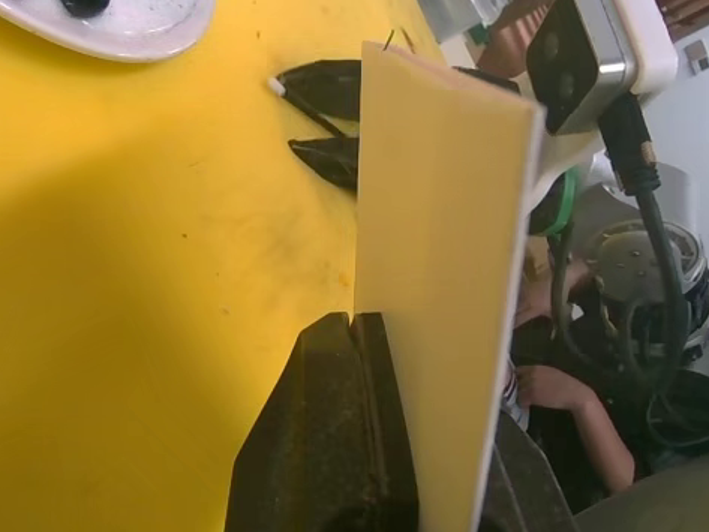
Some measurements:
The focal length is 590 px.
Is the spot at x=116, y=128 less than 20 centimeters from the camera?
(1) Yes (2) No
1
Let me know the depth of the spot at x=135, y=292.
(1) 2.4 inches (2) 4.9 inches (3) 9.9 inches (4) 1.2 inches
2
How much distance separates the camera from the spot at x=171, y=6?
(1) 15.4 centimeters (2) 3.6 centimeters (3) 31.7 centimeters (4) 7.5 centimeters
1
